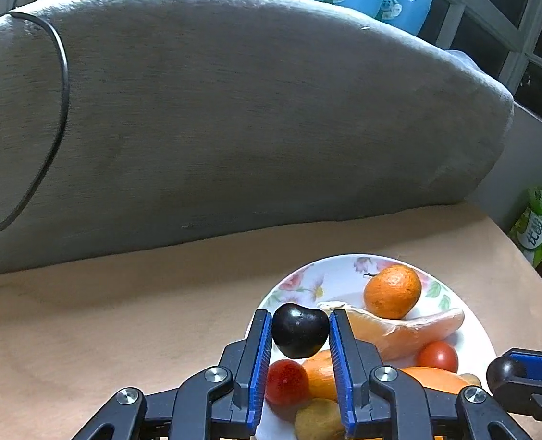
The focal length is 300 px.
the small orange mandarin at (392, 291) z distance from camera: 7 in
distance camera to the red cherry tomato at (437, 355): 6 in
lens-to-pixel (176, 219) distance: 9 in
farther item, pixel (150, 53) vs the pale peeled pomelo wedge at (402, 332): the pale peeled pomelo wedge at (402, 332)
